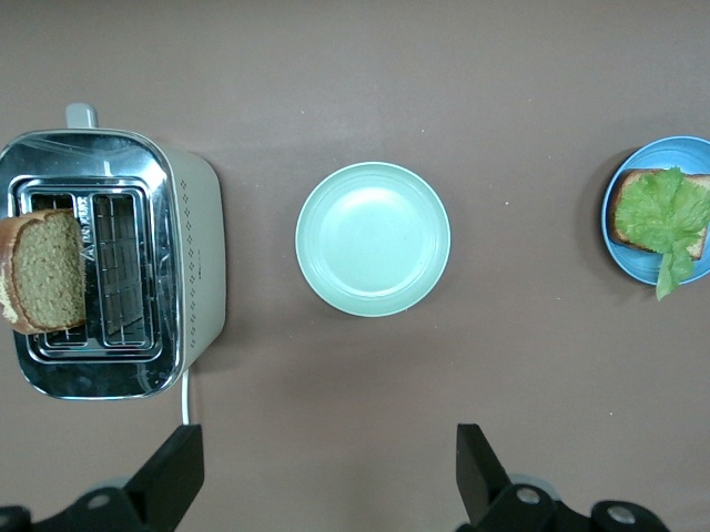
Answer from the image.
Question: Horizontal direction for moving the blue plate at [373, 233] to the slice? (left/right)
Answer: Left

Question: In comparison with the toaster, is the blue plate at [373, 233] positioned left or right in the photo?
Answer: Right

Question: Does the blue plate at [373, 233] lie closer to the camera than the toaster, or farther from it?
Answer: Farther

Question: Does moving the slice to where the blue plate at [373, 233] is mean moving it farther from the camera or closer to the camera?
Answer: Farther

